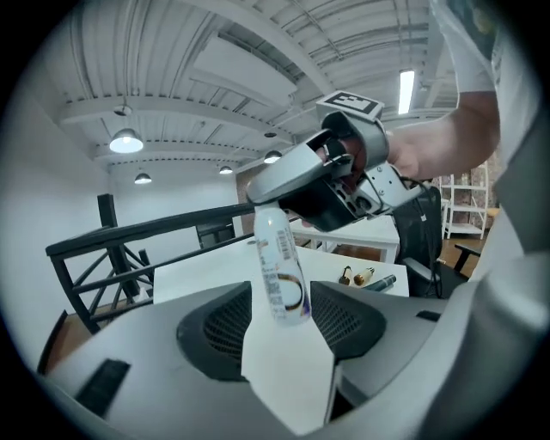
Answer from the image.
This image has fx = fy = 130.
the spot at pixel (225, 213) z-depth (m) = 0.77
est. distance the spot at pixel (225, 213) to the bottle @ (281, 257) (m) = 0.73
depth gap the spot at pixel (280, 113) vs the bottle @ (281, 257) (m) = 2.57
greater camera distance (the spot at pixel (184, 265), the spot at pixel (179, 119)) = spot at pixel (179, 119)
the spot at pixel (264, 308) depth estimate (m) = 0.27
